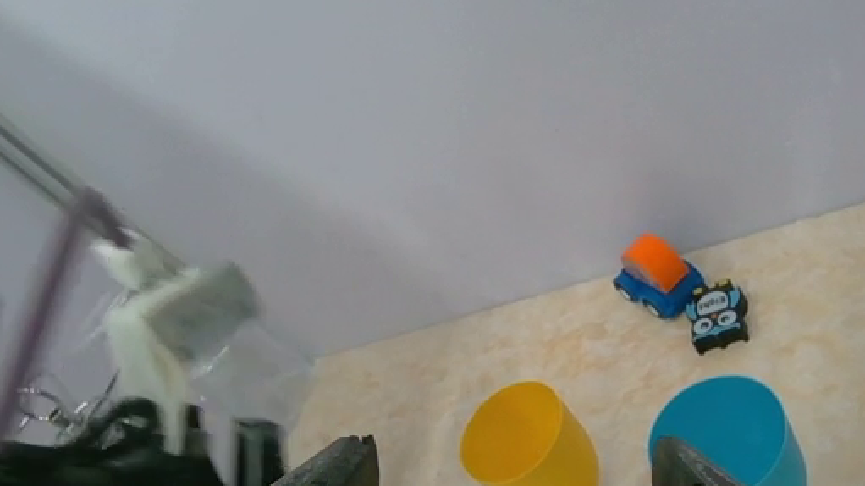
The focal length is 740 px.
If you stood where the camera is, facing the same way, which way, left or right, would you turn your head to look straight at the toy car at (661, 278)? right
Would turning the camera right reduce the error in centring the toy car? yes
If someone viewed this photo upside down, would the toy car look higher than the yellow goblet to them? no
